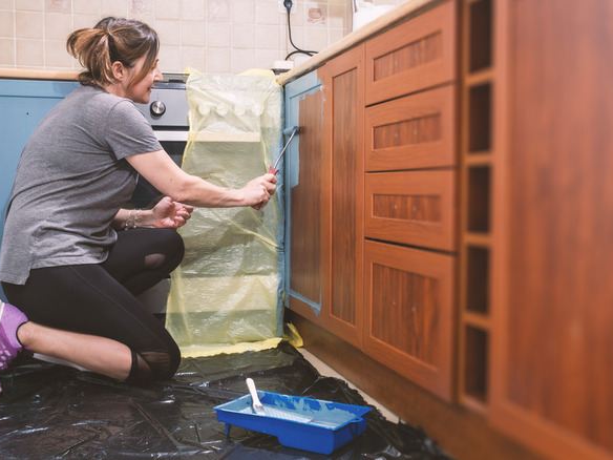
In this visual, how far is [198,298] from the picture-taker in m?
2.02

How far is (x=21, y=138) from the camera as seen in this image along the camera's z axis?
196 cm

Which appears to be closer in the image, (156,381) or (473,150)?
(473,150)

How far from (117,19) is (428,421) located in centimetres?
132

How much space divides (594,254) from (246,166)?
1.43m

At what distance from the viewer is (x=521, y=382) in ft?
2.87

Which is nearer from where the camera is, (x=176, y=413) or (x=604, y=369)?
(x=604, y=369)

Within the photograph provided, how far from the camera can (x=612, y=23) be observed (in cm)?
73

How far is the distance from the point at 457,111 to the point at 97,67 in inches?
40.2

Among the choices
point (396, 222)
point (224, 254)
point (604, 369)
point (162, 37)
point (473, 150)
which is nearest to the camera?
point (604, 369)

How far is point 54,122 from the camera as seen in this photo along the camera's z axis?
1564 millimetres

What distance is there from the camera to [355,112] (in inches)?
60.3

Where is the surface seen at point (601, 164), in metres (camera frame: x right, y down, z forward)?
(0.35, -0.08, 0.74)

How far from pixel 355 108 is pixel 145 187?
2.82ft

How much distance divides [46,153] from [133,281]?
0.51 m

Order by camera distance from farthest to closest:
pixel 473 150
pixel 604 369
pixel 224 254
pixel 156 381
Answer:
1. pixel 224 254
2. pixel 156 381
3. pixel 473 150
4. pixel 604 369

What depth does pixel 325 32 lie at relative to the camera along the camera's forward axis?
280 centimetres

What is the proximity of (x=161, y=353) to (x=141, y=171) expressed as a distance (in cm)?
50

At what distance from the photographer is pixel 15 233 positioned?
1.54 meters

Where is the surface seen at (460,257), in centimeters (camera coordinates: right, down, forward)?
(27, 5, 107)

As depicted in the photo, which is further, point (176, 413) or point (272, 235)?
point (272, 235)

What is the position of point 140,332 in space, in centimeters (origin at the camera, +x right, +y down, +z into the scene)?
(-45, 28, 162)

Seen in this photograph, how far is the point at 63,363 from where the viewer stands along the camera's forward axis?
5.53 feet
